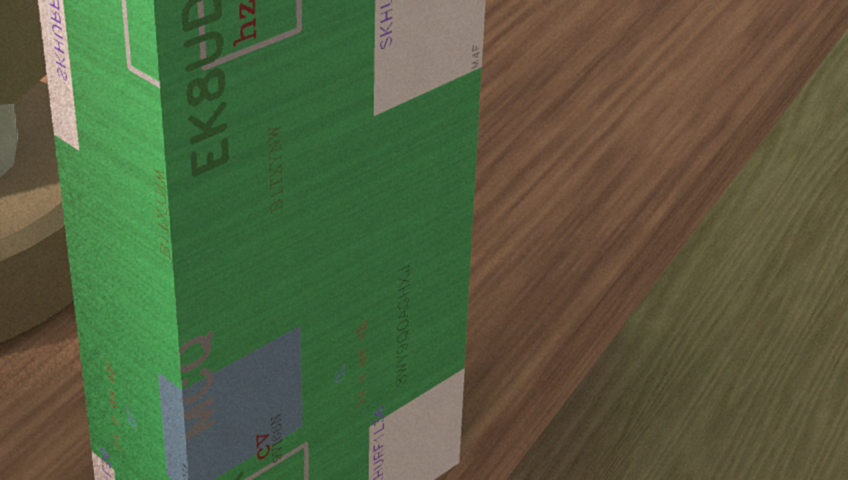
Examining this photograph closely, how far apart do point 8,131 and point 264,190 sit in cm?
17.5

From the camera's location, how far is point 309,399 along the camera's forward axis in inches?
14.10

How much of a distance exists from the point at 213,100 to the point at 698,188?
0.958 ft

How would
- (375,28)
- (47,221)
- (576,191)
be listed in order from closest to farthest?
1. (375,28)
2. (47,221)
3. (576,191)

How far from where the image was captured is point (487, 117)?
1.886 ft

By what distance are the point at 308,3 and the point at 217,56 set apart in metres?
0.023

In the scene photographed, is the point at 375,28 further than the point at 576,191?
No

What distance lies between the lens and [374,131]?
0.334 metres

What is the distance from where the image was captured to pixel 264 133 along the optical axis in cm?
31.0

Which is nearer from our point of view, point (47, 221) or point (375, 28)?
point (375, 28)

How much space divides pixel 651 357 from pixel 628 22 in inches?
52.39

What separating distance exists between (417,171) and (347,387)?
0.055 metres

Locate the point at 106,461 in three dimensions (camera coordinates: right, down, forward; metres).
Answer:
(-0.074, 0.052, 0.367)

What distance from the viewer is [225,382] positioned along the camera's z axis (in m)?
0.334

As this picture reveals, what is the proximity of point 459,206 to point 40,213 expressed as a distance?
144 mm

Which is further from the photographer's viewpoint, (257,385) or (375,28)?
(257,385)

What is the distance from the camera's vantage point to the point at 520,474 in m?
1.756

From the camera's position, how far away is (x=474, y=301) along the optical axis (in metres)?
0.480

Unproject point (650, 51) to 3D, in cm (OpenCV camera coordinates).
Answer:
(9.0, -7.5, 62.2)

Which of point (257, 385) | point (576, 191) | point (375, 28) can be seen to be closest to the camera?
point (375, 28)

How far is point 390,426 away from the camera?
387 mm

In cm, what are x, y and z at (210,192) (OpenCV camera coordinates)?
(-4.2, -0.9, 30.6)

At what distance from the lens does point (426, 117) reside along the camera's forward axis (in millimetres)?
345
